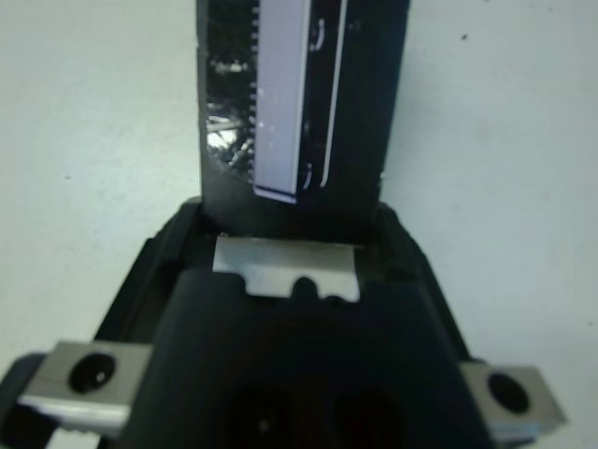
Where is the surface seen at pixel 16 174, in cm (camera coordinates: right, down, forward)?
(-11.6, -2.2, 11.8)

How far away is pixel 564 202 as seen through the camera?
0.130 m

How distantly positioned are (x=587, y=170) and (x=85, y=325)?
242 millimetres

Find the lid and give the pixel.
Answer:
[299, 103]

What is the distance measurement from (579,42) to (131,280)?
0.789ft

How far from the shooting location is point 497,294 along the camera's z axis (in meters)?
0.130

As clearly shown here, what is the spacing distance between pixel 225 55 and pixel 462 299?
0.462 ft

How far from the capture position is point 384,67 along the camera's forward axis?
76 mm

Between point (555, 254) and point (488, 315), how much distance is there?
0.044m

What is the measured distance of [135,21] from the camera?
0.127 meters

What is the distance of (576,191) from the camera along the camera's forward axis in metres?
0.130

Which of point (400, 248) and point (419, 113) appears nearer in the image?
point (400, 248)

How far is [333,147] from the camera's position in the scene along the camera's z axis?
0.083 meters

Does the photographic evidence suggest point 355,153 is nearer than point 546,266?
Yes

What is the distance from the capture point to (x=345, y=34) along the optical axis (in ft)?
0.239

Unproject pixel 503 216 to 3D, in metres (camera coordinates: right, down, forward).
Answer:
(0.106, -0.005, 0.132)

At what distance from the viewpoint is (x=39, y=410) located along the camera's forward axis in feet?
0.144
